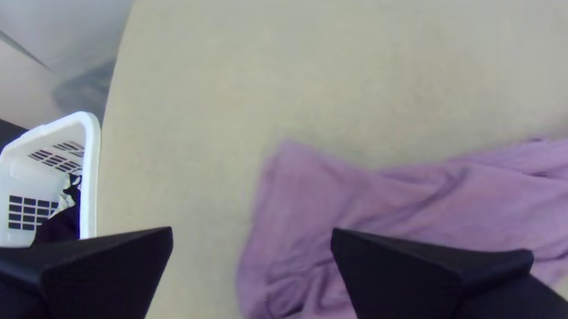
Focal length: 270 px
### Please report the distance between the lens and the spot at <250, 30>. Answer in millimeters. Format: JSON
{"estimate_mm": 285}

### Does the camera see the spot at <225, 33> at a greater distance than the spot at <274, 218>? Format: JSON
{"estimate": true}

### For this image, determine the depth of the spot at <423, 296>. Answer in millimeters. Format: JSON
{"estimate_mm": 52}

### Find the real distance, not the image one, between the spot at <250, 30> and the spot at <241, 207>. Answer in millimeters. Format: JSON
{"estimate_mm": 198}

